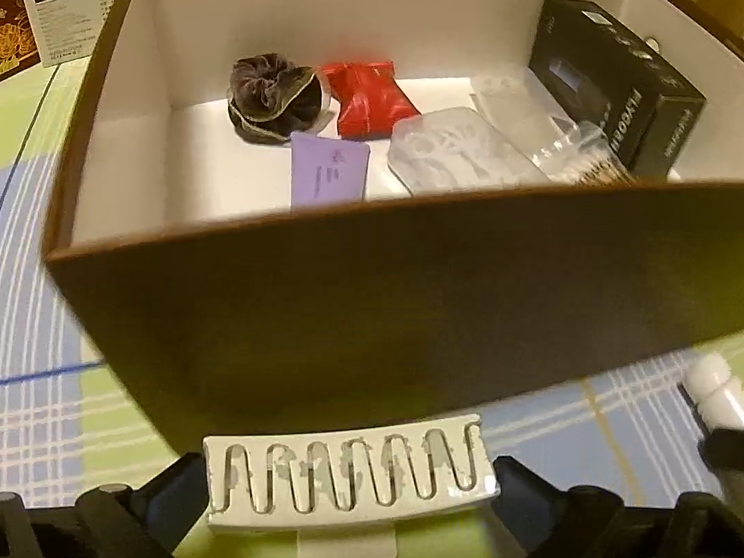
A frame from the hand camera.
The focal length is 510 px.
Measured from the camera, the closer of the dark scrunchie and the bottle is the bottle.
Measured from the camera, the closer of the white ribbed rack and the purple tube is the white ribbed rack.
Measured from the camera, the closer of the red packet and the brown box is the brown box.
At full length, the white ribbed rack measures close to 0.078 m.
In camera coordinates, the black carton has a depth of 0.242 m.
